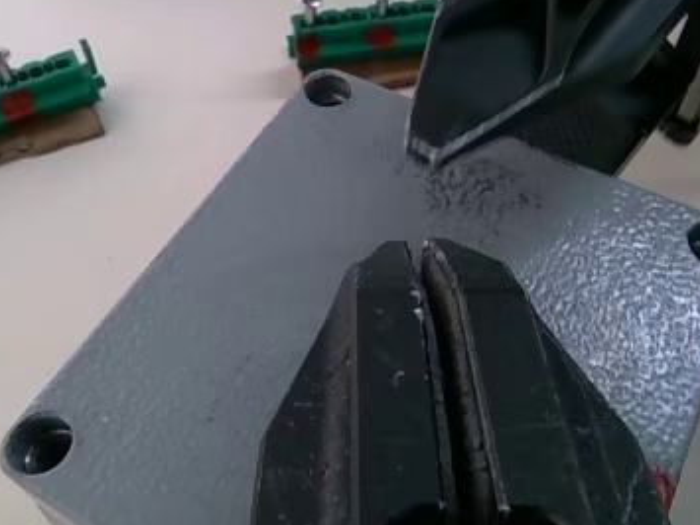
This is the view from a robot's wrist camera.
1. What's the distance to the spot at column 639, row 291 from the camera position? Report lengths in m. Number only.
0.108
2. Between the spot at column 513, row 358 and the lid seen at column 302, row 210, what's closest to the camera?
spot at column 513, row 358
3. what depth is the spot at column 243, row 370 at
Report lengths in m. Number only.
0.104
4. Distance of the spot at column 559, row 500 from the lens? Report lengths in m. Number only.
0.059
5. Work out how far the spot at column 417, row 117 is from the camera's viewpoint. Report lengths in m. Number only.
0.116
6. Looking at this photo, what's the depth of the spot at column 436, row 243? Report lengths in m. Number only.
0.096
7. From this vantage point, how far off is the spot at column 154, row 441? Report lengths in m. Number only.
0.101
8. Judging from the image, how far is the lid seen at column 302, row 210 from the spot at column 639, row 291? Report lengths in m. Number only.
0.050
